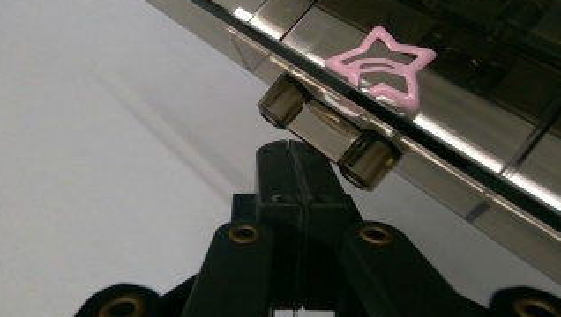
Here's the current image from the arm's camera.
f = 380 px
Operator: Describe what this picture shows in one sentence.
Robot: A black gripper points at the handle of a see-through, smoky-coloured container with compartments, with a pink star-shaped item on it and a plain pale surface alongside.
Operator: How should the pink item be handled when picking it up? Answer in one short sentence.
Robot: Grip it gently by its outline so that it doesn't bend or slip.
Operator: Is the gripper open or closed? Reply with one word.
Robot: Closed
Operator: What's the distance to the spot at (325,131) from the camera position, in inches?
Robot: 3.3 inches
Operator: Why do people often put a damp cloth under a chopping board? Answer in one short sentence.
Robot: It stops the board from sliding around while they cut.
